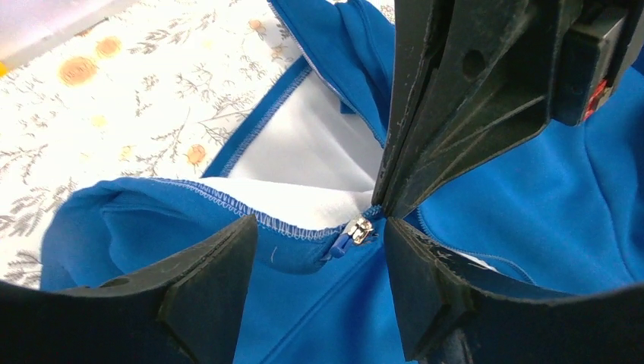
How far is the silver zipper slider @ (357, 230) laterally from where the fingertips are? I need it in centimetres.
That's 1.6 cm to the right.
